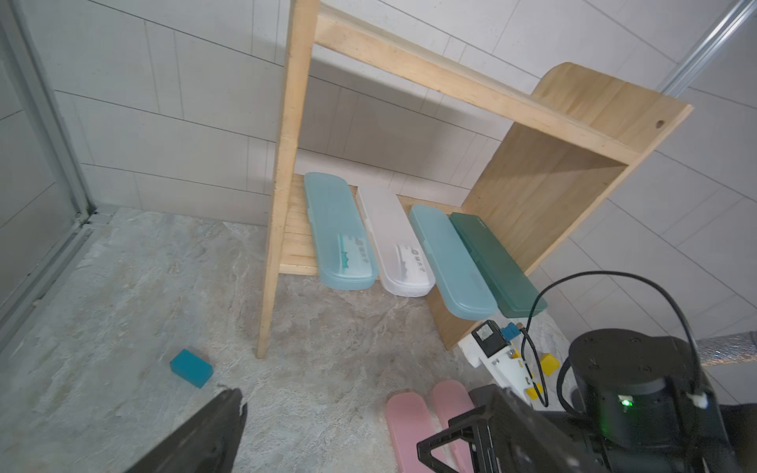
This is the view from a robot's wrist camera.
Work out how far the teal case at pixel (348,268) is from the camera's viewpoint. Use cm. Tell me briefly.
Answer:
Looks like 30.4cm.
width of the teal case at pixel (348,268) (cm)? Tell me briefly.
Answer:
7.1cm wide.
